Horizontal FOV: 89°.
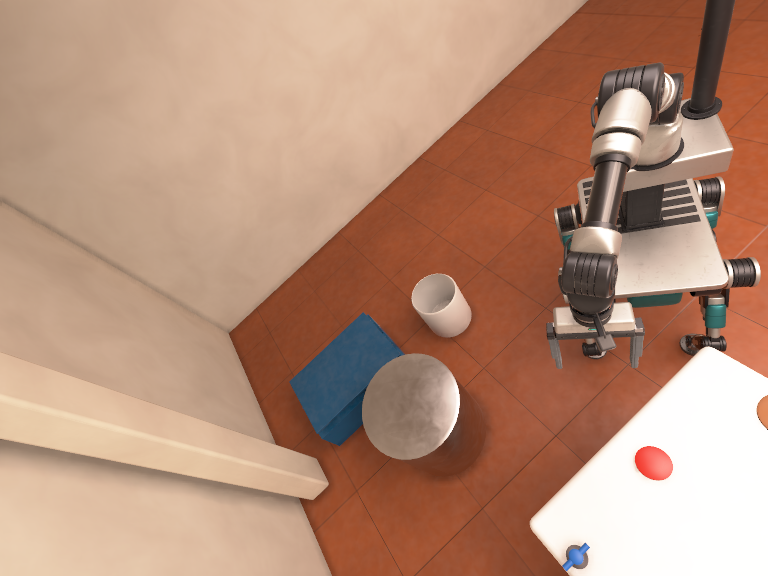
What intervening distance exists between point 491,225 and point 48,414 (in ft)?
7.559

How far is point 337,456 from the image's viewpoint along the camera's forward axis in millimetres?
2160

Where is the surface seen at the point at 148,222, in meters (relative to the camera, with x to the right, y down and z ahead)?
(-1.461, -0.406, 2.413)

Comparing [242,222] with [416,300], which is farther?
[242,222]

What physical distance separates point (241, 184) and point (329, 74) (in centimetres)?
91.9

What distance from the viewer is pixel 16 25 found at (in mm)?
1715

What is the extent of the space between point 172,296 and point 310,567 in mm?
1939

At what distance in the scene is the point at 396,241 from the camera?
111.91 inches

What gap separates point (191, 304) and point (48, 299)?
3.747ft

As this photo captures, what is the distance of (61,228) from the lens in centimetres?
219.1

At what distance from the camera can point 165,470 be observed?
1399 mm

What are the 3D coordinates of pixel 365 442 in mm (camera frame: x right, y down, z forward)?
(-101, 846, 2128)

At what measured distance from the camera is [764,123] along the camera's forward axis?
2.059 metres

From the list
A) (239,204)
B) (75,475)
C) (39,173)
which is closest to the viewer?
(75,475)

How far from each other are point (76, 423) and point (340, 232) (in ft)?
7.551

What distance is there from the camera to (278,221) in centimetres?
287.6

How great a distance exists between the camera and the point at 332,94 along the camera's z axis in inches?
102.44

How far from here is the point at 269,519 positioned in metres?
1.792

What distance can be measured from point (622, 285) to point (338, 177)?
218.5 centimetres

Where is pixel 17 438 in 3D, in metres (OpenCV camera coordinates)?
(-0.989, 0.406, 1.049)

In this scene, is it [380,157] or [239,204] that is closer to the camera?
[239,204]

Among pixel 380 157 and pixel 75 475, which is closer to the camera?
pixel 75 475

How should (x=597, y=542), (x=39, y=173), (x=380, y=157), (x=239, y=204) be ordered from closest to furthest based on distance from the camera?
(x=597, y=542)
(x=39, y=173)
(x=239, y=204)
(x=380, y=157)
